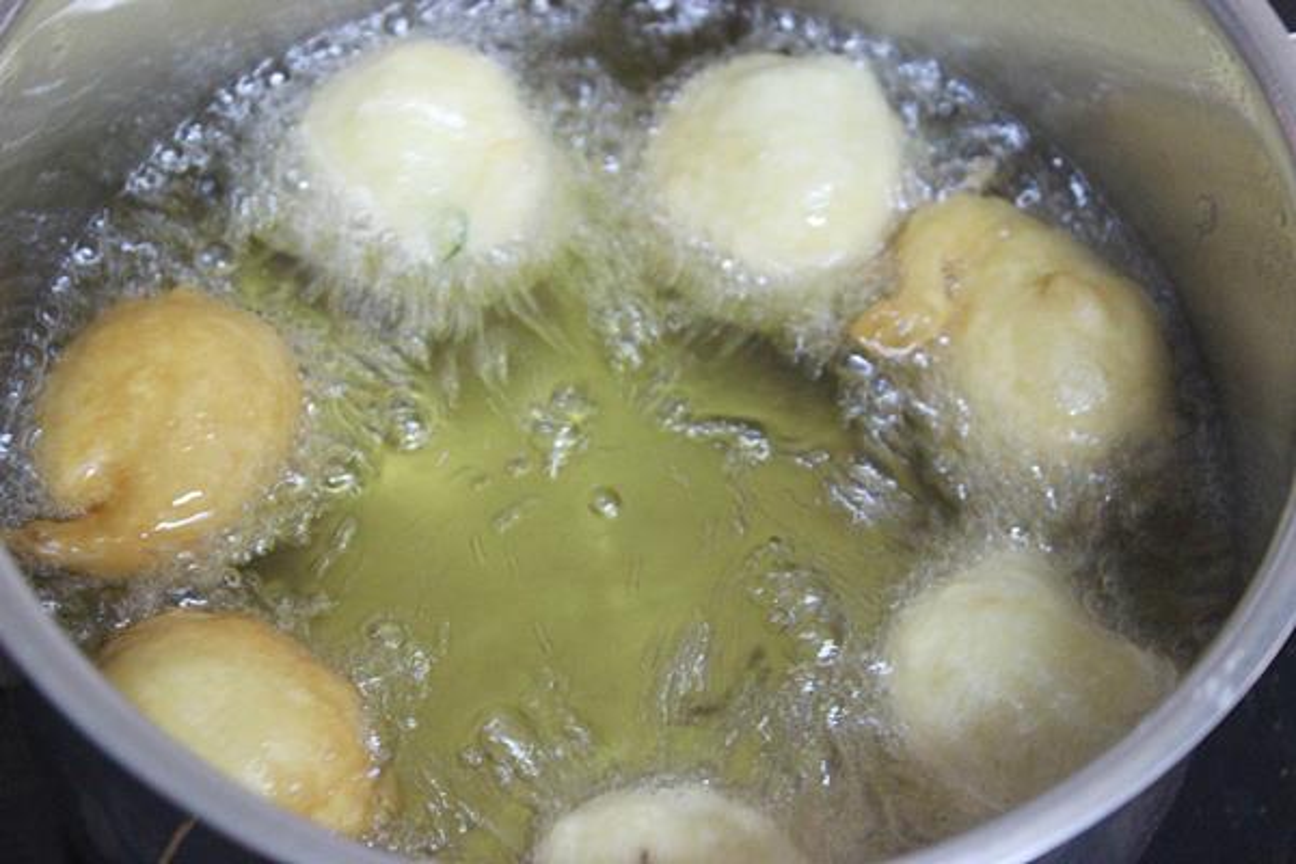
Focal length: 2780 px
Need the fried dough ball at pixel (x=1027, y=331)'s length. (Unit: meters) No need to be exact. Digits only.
0.05
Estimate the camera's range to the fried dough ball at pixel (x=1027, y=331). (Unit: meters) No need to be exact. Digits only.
0.38
